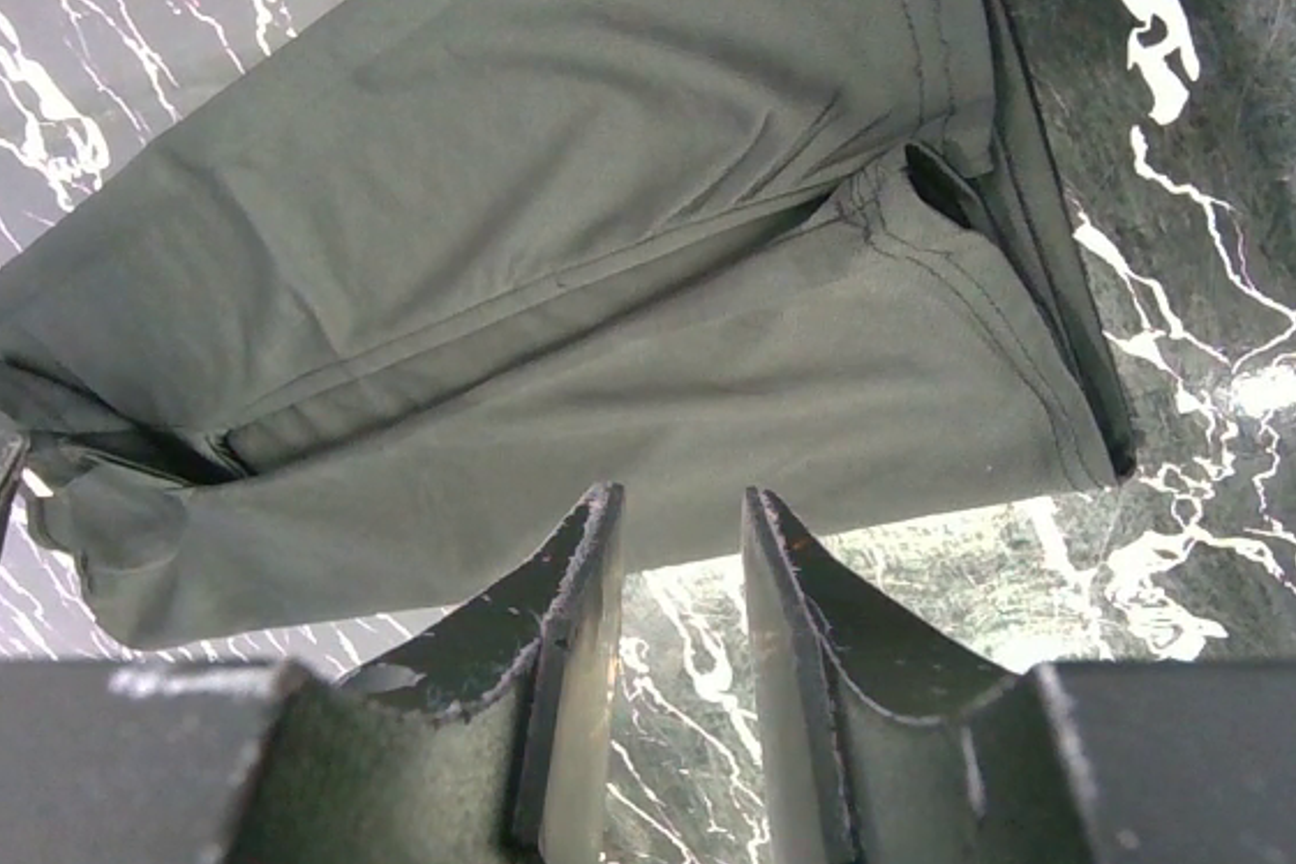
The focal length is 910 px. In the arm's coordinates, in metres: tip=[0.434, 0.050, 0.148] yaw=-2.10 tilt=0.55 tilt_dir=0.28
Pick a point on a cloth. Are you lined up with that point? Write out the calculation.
Cloth: at (571, 213)
Spot straight below the gripper: (875, 246)
Error right in the picture ≈ -0.099 m
Error up in the picture ≈ -0.003 m
Picture right, in the arm's axes = (cos(yaw), sin(yaw)) = (cos(-2.10), sin(-2.10)) = (-0.505, -0.863)
Picture up, in the arm's axes = (-sin(yaw), cos(yaw)) = (0.863, -0.505)
Move = error right · picture right + error up · picture up = -0.099 · (-0.505, -0.863) + (-0.003) · (0.863, -0.505) = (0.047, 0.087) m
Target = tip + move = (0.434, 0.050) + (0.047, 0.087) = (0.481, 0.137) m
Distance to move = √(0.047² + 0.087²) = 0.099 m
Lined up (within 0.02 m)? 0.099 ≥ 0.02, so no
